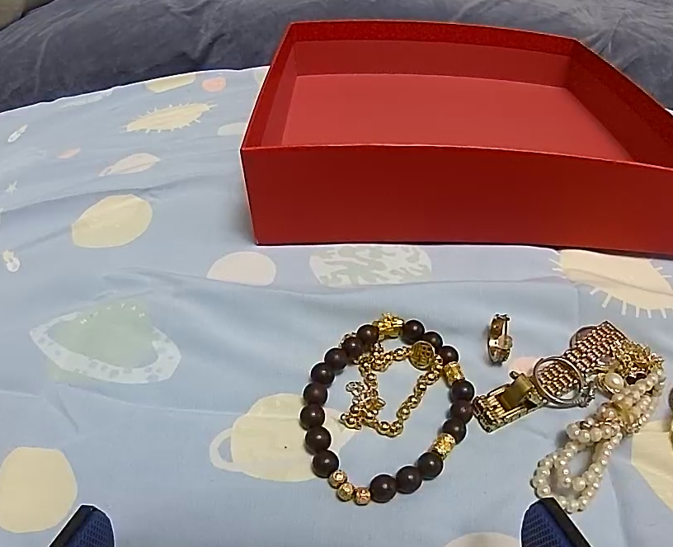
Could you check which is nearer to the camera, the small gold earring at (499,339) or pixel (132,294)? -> small gold earring at (499,339)
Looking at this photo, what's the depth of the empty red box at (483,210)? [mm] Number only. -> 217
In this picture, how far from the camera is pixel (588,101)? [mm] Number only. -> 363
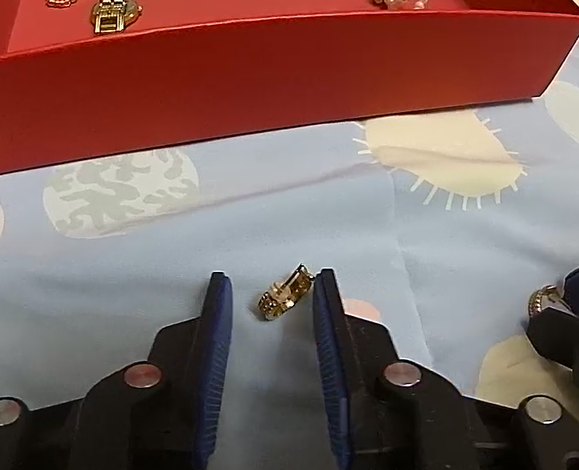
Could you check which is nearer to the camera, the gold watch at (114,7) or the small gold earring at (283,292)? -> small gold earring
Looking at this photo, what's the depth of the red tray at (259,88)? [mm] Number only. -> 139
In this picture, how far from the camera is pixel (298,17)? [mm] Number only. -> 117
